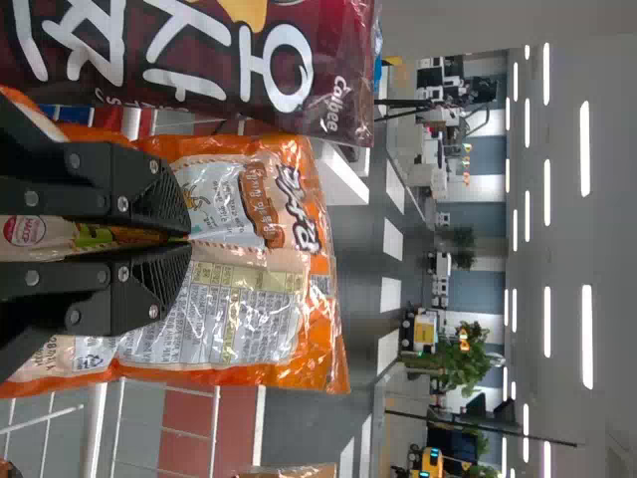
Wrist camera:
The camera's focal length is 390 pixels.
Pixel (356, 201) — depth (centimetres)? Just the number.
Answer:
233.3
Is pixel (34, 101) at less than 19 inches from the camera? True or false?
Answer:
true
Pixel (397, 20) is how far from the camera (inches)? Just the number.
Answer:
75.8
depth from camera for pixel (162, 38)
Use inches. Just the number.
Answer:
7.9
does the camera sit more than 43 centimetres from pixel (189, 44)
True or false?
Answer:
false
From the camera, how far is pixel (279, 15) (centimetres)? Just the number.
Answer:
22.1
